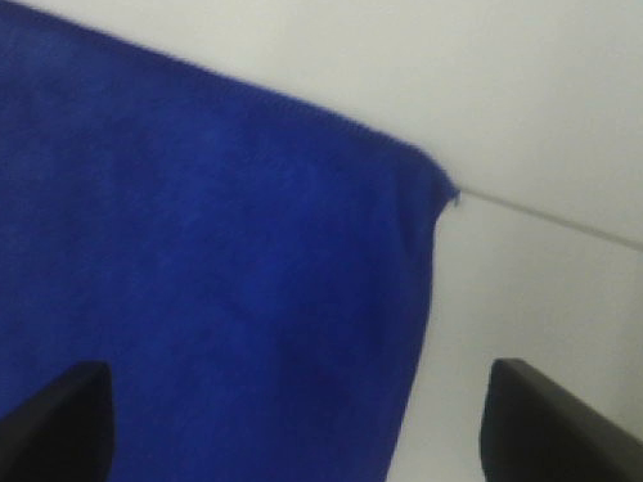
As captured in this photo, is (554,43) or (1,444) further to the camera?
(554,43)

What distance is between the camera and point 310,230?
0.740 feet

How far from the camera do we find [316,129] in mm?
235

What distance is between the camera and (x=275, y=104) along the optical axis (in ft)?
0.777

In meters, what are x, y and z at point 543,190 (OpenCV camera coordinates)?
(0.076, -0.017, 0.226)

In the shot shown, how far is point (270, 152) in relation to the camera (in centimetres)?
23.3

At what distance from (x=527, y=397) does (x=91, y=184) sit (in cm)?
17.6

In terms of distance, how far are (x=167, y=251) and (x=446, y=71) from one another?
0.389 feet

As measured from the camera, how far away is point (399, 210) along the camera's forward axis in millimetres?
225

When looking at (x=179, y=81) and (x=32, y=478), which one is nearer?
(x=32, y=478)

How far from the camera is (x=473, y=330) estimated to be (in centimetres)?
21.7

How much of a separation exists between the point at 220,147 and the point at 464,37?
97 mm

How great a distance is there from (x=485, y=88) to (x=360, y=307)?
9.1cm

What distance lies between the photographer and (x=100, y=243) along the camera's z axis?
0.224 m

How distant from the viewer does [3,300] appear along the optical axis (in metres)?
0.218

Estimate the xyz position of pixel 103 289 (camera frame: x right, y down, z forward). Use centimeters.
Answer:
(-7.5, 1.7, 21.9)

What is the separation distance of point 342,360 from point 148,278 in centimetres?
7.2

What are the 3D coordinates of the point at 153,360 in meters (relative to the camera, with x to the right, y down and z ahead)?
(-0.056, 0.040, 0.214)

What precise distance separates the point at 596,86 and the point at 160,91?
0.518 ft

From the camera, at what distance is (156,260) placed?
0.222m

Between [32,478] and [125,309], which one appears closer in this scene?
[32,478]
